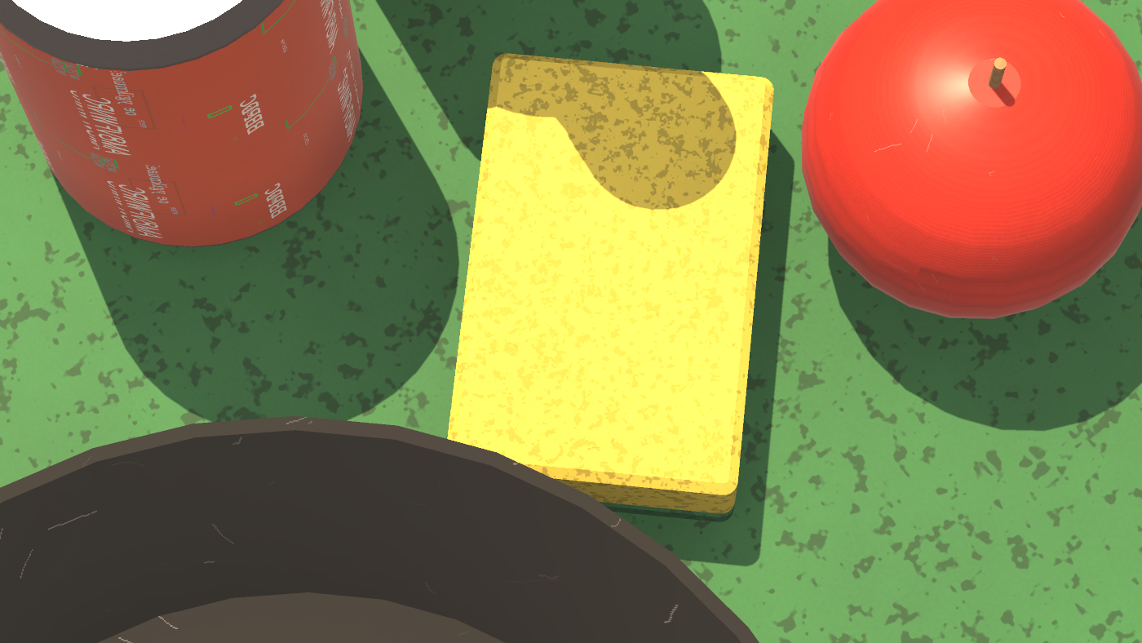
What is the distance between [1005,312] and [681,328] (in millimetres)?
68

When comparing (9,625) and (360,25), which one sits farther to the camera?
(360,25)

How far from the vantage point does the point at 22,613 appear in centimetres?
67.5

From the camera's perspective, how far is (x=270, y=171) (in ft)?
2.262

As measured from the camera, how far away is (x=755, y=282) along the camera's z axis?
2.273 ft

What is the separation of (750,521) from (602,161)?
8.4 centimetres

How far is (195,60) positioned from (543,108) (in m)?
0.105

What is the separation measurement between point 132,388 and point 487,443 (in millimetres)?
85

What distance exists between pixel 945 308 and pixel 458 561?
0.115 metres

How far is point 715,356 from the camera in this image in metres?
0.686

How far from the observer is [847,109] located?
66.9 cm

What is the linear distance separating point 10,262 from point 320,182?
0.234 feet

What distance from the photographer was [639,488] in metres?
0.680

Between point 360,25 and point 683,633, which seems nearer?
point 683,633

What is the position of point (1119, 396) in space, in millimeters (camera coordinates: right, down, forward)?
(120, 16, 709)

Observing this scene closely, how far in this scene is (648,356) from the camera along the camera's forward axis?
686 millimetres

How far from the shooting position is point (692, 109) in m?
0.703

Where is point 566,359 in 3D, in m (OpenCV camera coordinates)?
(-0.001, 0.008, 0.686)

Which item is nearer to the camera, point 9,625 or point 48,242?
point 9,625

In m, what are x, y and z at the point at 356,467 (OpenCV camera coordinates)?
(-0.044, 0.030, 0.666)

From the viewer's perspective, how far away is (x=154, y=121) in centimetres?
64.6
